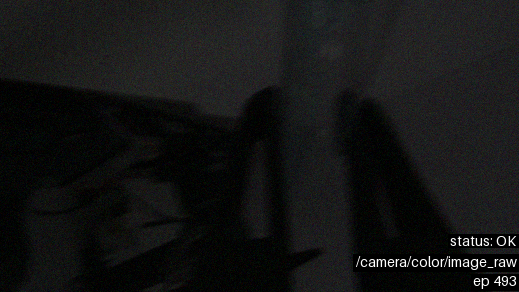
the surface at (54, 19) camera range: 10.0 inches
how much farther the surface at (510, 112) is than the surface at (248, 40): 13.5 inches
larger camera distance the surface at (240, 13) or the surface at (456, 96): the surface at (456, 96)
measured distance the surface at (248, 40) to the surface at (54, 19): 6.2 inches
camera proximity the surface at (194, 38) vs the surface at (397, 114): the surface at (194, 38)
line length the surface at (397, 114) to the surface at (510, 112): 7.4 inches
